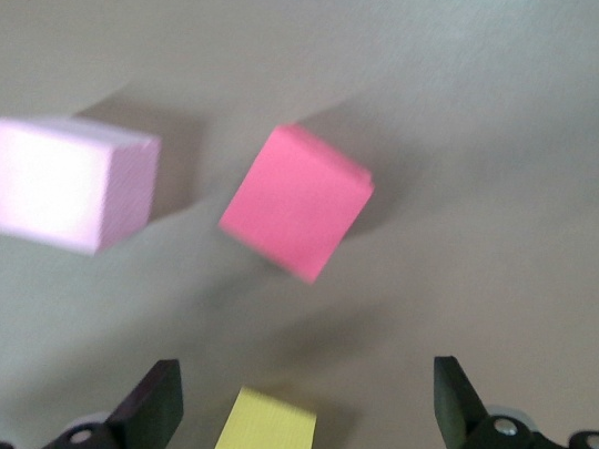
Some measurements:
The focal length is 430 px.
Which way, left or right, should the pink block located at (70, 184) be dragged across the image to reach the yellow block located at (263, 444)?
right
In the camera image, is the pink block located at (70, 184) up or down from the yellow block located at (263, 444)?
up
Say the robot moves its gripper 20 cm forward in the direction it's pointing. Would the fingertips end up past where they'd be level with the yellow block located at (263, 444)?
Yep
